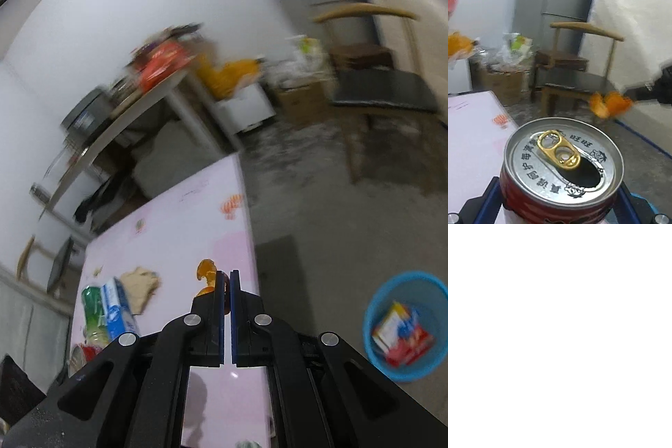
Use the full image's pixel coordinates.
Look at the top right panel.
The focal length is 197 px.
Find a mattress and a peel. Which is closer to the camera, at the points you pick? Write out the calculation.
Mattress: at (665, 12), depth ≈ 108.0 cm
Peel: at (608, 105), depth ≈ 23.2 cm
Compare the depths: 23.2 < 108.0
Closer: peel
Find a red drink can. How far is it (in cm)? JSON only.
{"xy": [558, 198], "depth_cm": 8.1}
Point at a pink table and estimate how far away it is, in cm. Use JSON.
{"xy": [451, 135], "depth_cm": 35.0}
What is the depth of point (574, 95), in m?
0.91
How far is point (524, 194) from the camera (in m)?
0.08
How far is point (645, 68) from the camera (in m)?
1.32
